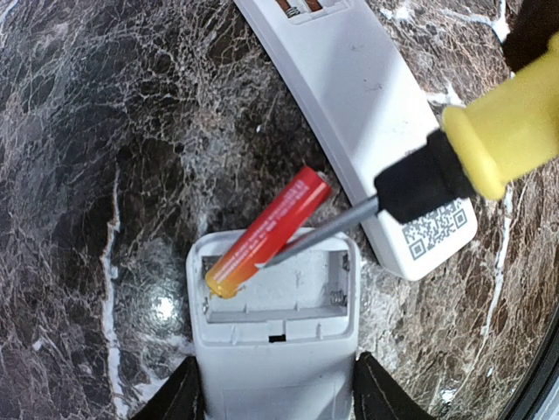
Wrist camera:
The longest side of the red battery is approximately 43 millimeters.
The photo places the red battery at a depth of 74 millimeters.
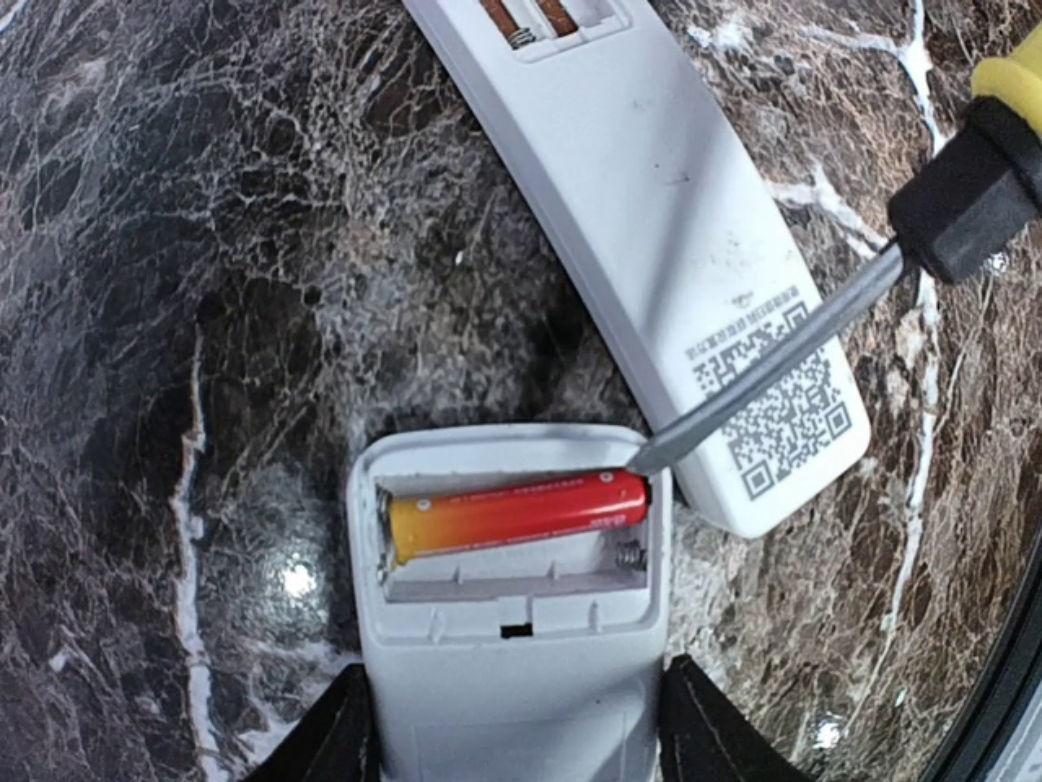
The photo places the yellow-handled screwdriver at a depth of 39 millimeters.
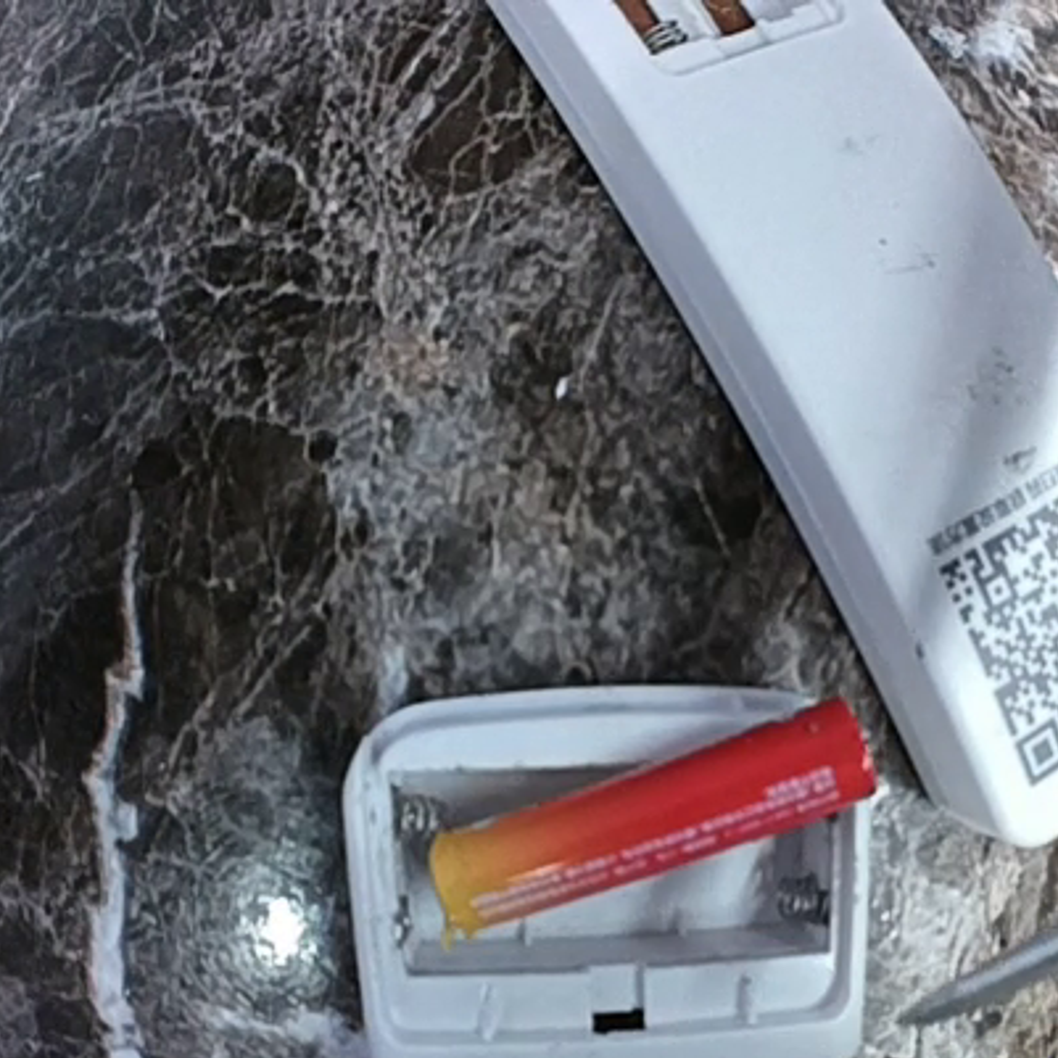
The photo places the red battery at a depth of 82 millimeters.
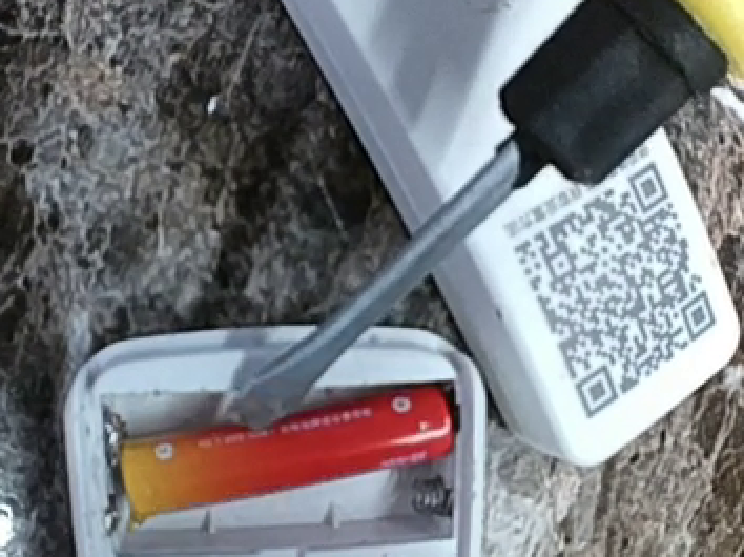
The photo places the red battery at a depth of 90 millimeters.
